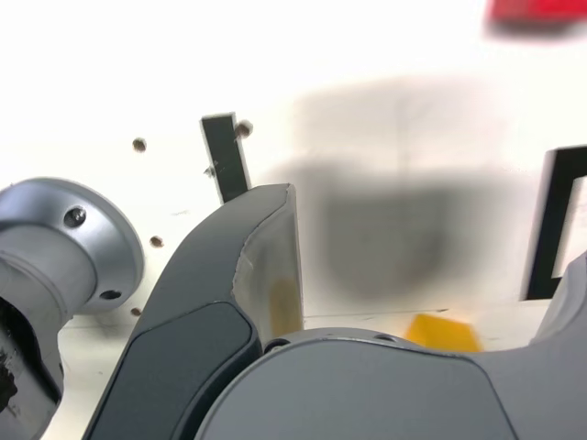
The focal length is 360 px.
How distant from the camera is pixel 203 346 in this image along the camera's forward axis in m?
0.066

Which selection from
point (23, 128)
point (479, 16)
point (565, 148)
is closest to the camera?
point (479, 16)

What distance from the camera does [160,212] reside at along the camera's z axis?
233mm

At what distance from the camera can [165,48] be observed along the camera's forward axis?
18.7cm

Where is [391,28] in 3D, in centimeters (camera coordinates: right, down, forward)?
(4.9, -9.4, 17.4)

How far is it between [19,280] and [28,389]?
0.057 meters

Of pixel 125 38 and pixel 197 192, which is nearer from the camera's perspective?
pixel 125 38

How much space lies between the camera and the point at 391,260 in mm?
235

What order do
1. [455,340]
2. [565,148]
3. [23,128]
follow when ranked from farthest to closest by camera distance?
[455,340]
[23,128]
[565,148]

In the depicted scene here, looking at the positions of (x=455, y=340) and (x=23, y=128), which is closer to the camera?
(x=23, y=128)

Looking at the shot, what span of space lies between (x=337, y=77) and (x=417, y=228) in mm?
104

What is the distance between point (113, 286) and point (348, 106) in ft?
0.634

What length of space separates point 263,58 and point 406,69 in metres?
0.074

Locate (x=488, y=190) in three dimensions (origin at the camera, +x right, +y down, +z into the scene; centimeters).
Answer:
(11.5, -1.8, 20.7)

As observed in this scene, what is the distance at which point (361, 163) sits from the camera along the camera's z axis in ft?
0.677

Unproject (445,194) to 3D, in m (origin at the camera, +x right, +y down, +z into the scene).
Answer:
(0.091, -0.015, 0.211)

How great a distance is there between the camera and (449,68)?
0.180 metres

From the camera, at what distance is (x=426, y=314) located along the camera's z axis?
25.3 cm

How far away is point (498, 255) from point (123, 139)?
0.243 m

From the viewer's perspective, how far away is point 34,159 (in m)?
0.223

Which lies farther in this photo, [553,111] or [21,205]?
[21,205]

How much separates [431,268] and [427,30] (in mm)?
141

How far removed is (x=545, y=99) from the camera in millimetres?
182
